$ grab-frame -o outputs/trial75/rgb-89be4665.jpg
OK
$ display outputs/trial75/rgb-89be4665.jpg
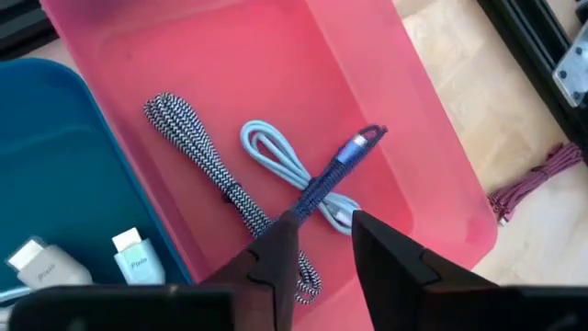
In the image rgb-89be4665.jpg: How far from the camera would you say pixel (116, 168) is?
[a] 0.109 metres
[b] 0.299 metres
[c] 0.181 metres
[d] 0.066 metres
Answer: c
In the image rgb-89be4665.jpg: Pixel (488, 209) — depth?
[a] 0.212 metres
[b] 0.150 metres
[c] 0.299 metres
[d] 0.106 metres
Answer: a
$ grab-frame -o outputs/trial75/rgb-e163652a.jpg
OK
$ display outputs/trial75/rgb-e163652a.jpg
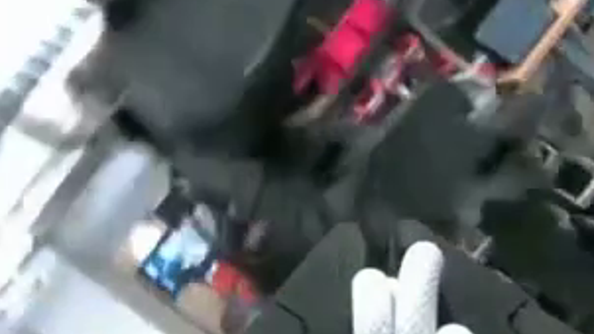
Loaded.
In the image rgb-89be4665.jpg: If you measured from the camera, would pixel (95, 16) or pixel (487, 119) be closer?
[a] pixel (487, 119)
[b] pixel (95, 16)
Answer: b
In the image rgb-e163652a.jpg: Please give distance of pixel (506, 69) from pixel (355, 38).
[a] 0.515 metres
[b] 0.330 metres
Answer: a
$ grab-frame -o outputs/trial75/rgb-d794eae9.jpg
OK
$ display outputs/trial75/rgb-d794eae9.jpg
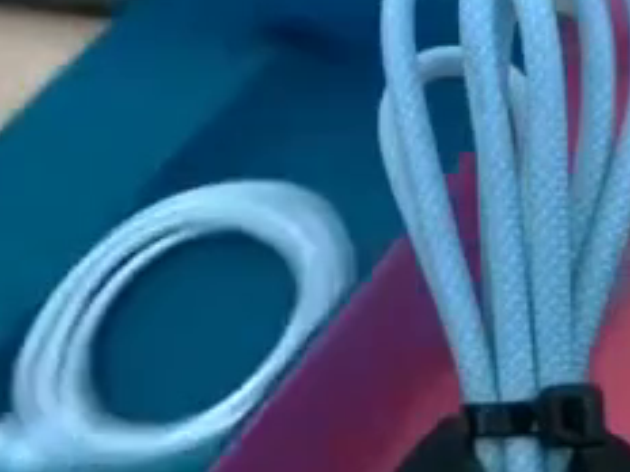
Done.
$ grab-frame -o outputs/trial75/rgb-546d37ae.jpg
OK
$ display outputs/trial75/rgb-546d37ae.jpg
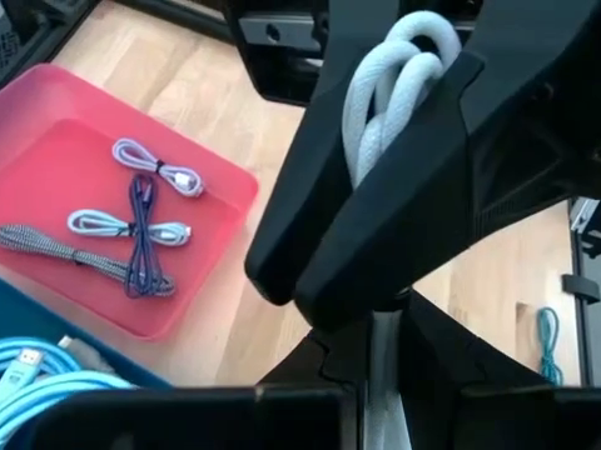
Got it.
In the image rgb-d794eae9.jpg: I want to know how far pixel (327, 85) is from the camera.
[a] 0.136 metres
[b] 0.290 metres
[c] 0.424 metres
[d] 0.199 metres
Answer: c
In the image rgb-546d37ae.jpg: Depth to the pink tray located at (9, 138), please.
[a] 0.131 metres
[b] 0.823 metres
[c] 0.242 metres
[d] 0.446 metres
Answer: d
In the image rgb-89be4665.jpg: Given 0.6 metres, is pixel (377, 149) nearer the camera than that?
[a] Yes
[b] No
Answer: a
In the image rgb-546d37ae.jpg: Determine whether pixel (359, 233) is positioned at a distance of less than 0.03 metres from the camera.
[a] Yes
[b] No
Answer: b
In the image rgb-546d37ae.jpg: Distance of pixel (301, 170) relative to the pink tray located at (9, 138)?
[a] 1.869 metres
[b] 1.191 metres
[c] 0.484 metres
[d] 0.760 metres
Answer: c
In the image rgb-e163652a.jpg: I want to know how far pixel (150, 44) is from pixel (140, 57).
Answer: 0.006 metres
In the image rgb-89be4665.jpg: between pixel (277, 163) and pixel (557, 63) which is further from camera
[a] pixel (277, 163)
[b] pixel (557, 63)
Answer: b
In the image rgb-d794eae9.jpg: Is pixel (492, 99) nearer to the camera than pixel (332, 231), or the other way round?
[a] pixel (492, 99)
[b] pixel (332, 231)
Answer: a
